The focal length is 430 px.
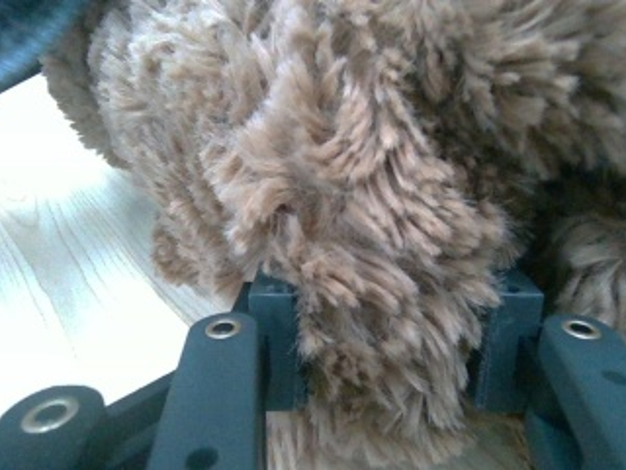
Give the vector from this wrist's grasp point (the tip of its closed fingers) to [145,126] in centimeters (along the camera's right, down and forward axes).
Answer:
(-5.9, -3.7, 0.2)

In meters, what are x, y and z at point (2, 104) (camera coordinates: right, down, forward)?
(-0.315, -0.133, 0.450)

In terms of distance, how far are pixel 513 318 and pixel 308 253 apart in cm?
3.9

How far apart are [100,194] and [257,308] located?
22.1 cm

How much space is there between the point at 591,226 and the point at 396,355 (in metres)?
0.044

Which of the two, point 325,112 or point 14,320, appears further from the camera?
point 14,320

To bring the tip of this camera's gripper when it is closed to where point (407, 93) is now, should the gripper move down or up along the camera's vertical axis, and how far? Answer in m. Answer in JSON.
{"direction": "up", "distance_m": 0.032}

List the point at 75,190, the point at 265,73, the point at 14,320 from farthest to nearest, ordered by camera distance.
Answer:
the point at 75,190
the point at 14,320
the point at 265,73

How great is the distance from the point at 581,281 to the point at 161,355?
14.4cm

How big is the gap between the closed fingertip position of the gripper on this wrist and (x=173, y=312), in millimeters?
101

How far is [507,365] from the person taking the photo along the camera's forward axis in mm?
77

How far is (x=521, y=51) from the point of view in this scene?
6.2cm

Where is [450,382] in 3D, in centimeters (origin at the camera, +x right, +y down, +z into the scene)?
(2.6, 2.8, 7.9)

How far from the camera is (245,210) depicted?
0.081 metres

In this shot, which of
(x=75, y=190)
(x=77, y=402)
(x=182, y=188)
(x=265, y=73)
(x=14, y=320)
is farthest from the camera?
(x=75, y=190)

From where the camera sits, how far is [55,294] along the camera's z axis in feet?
0.689

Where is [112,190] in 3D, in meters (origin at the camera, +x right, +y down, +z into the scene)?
(-0.119, -0.026, 0.261)

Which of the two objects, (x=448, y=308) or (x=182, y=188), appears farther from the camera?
(x=182, y=188)

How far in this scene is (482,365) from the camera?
3.08 inches

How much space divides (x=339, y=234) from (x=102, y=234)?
0.641ft

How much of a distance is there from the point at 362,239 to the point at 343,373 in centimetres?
2.6

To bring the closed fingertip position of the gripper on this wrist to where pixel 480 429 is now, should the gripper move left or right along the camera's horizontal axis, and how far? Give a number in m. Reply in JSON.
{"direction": "right", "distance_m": 0.020}

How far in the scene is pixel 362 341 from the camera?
0.077 m

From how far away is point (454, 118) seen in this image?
0.233ft

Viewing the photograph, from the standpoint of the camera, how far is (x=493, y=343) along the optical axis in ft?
0.250

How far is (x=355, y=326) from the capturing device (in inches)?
2.98

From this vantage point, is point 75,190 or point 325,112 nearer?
point 325,112
